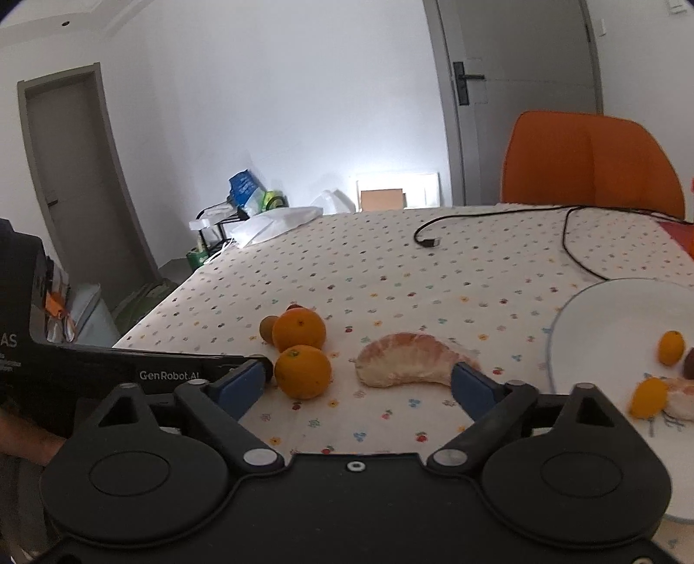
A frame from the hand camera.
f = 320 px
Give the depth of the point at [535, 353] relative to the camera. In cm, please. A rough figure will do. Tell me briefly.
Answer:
Looks like 21cm.
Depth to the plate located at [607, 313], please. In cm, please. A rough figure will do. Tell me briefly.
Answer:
Looks like 19cm.
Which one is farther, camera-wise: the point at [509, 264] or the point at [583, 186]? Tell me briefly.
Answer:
The point at [583, 186] lies farther out.
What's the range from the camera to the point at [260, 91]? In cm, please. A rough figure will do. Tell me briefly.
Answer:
Estimated at 164cm.
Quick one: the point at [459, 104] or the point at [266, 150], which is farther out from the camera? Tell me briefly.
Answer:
Probably the point at [266, 150].
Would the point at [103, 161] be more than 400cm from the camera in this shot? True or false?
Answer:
false
